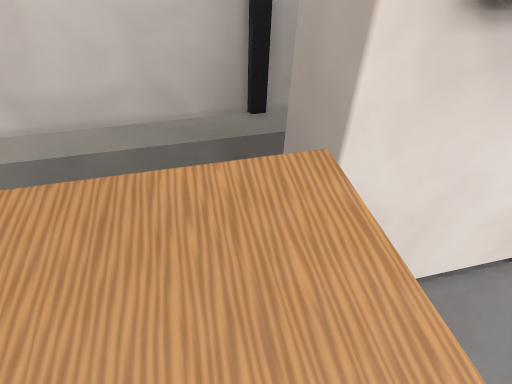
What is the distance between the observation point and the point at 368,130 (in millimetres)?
734

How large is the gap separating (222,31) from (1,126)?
106.5 centimetres

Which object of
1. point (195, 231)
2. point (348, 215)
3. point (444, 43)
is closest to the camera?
point (195, 231)

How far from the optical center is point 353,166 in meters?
0.794

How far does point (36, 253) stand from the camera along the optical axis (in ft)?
1.457

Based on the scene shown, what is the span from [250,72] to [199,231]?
1.328 m

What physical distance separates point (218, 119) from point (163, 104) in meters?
0.269

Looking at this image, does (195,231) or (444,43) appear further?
(444,43)

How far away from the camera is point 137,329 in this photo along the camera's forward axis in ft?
1.236

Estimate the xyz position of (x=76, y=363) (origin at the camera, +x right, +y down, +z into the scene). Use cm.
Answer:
(-17.5, 16.7, 35.0)

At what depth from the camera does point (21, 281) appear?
41.4 cm

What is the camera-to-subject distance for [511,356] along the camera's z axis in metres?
1.114

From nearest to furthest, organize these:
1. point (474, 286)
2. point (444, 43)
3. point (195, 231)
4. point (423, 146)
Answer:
1. point (195, 231)
2. point (444, 43)
3. point (423, 146)
4. point (474, 286)

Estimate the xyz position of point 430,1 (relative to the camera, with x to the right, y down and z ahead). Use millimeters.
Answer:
(283, -309, 582)

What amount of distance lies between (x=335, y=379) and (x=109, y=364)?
22.0 cm

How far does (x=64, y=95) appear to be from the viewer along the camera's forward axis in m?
1.570

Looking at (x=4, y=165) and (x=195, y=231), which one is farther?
(x=4, y=165)

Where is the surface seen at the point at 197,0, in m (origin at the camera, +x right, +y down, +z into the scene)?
(-0.236, -0.774, 1.450)

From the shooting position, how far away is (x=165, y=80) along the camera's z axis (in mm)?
1636

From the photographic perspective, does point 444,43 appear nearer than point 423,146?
Yes

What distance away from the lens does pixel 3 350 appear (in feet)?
1.170

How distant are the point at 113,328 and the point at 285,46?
1.558 metres

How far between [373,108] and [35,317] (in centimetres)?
63.6
